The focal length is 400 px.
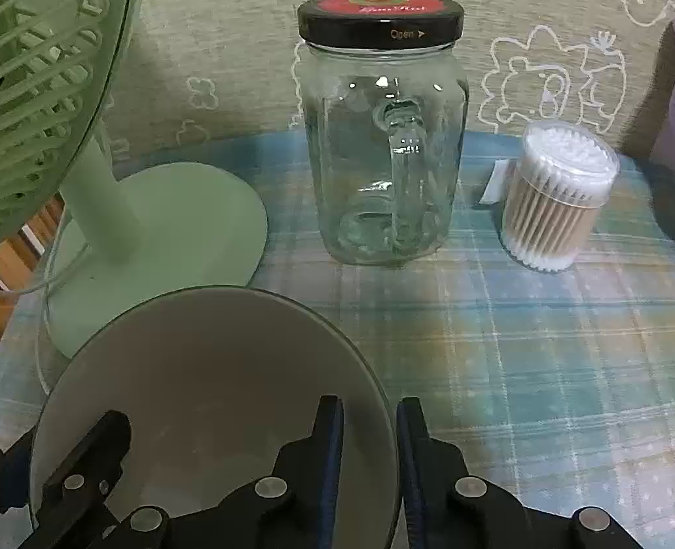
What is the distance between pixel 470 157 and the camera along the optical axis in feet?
0.943

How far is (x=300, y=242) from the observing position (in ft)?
0.822

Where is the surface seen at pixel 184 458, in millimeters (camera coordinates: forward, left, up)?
(152, 67, -78)

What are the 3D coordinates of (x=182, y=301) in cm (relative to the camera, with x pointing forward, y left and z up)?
(14.2, 5.7, -0.9)

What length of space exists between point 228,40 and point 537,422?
313 mm

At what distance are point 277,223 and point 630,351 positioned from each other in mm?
233

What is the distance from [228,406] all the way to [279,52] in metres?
0.242

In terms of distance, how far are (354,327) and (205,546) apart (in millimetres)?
152

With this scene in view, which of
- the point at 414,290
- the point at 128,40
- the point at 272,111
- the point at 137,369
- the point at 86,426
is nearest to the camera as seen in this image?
the point at 128,40

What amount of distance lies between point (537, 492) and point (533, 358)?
0.231 ft

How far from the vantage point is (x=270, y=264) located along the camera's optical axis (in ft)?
0.793

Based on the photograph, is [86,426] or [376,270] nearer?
[86,426]

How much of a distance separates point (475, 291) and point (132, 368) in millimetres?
178

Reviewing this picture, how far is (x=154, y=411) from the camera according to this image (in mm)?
147

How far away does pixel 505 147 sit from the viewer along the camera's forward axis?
0.292 m

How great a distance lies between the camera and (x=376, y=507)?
3.67 inches

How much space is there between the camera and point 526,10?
8.55 inches

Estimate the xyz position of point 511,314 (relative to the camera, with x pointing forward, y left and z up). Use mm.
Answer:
(205, -95, -21)

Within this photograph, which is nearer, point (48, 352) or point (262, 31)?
point (48, 352)

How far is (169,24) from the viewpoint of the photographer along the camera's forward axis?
9.47 inches

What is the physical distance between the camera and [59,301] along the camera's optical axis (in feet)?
0.703

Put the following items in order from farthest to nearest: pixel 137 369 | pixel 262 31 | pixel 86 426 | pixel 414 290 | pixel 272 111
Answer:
pixel 272 111
pixel 262 31
pixel 414 290
pixel 137 369
pixel 86 426

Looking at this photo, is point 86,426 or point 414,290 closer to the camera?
point 86,426
